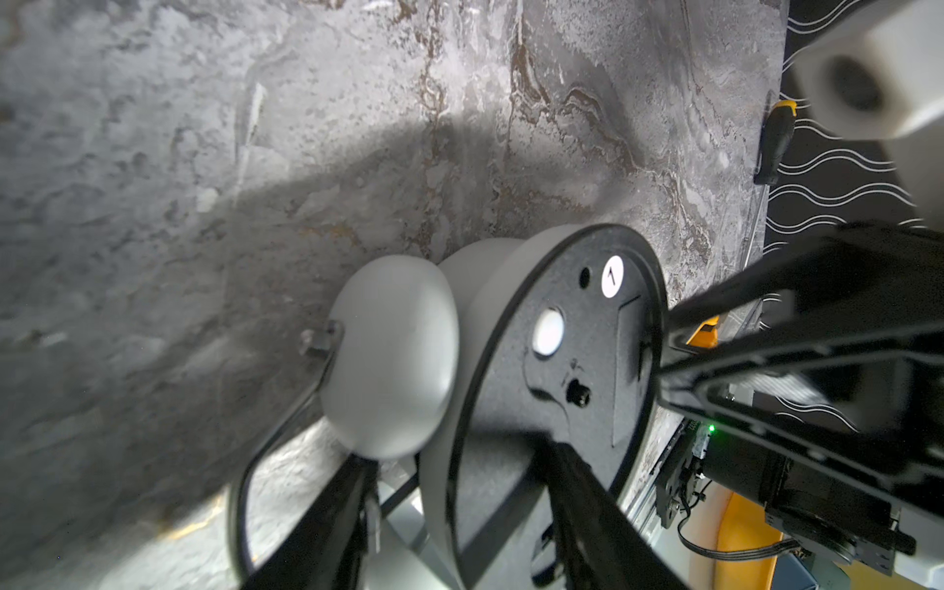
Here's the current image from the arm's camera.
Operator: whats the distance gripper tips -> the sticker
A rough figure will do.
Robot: 7 cm
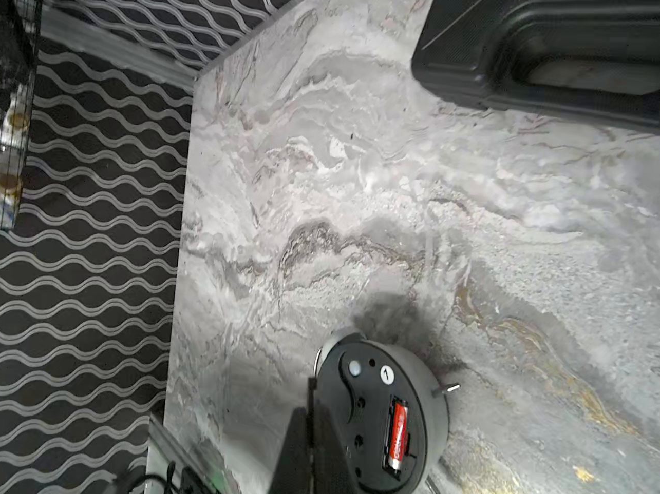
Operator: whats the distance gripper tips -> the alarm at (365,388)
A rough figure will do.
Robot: 22 cm
